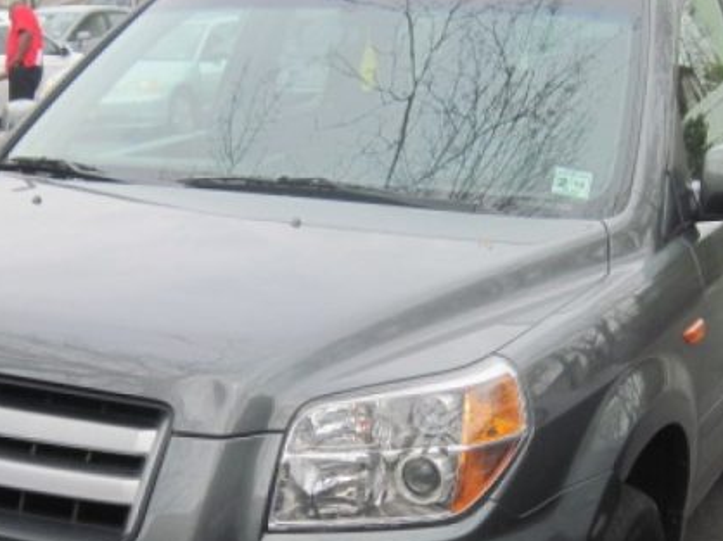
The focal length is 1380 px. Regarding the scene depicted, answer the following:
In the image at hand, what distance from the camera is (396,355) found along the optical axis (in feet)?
8.30

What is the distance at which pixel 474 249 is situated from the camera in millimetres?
2986

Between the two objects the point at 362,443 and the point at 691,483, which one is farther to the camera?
the point at 691,483

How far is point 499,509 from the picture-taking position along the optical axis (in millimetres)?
2416

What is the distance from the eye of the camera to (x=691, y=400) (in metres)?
3.26

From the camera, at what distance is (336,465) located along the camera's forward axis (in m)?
2.38

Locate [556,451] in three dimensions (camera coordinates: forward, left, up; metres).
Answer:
(2.55, -0.36, -0.33)

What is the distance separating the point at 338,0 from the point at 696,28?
982 millimetres

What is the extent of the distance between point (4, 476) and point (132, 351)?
319mm

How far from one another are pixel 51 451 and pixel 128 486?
0.62 ft

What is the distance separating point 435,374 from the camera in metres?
2.48

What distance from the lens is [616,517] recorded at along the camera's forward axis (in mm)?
2769

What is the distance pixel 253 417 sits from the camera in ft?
7.80

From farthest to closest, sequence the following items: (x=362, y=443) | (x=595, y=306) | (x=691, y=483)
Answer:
1. (x=691, y=483)
2. (x=595, y=306)
3. (x=362, y=443)

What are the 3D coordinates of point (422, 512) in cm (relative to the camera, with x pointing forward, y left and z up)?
(239, -11, -42)

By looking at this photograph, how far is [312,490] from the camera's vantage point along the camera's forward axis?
7.77 feet

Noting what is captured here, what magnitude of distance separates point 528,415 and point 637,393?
0.46 meters

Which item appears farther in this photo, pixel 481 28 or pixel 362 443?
pixel 481 28

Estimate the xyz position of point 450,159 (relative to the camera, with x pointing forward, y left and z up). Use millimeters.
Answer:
(3409, -215, 268)

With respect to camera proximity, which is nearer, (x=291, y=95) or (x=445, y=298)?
(x=445, y=298)

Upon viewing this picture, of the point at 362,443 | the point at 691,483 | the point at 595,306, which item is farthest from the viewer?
the point at 691,483

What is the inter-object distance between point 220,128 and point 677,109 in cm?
116

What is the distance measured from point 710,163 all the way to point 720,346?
52 centimetres
